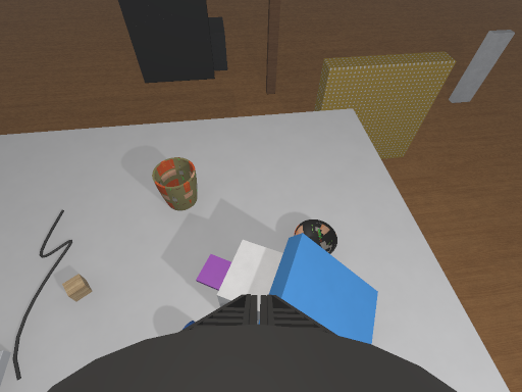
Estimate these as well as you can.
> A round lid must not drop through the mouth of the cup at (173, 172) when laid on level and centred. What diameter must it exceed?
7.8 centimetres
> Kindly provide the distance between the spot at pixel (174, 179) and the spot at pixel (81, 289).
27.8 centimetres
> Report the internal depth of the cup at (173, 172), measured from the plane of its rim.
8.1 centimetres
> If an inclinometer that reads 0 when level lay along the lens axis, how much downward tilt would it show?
52°
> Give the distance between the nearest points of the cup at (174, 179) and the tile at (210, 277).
12.6 centimetres
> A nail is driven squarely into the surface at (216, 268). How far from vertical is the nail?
0°
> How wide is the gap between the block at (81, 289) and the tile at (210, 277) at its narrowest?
18.8 centimetres
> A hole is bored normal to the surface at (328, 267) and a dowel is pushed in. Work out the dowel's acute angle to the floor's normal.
36°
